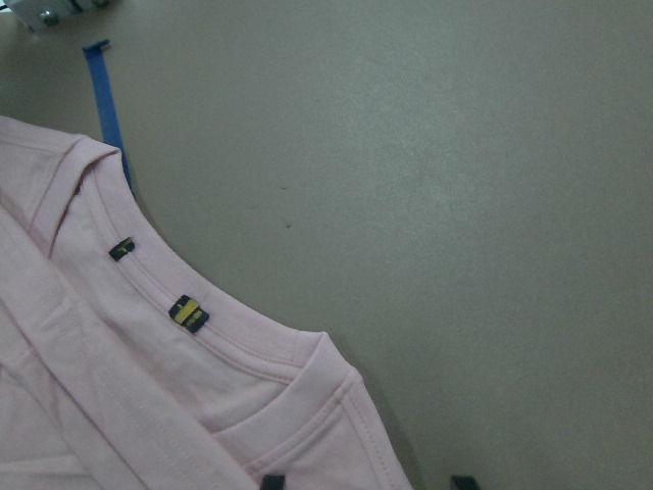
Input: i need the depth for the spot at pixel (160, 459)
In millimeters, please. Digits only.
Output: 194
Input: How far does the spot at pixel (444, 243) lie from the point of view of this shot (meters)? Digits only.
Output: 0.218
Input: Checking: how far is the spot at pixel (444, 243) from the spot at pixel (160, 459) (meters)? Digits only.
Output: 0.154
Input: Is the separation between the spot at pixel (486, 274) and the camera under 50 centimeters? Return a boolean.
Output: true
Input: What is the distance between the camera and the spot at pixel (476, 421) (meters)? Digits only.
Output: 0.189
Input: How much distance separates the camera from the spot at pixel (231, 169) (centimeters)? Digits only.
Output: 24.6
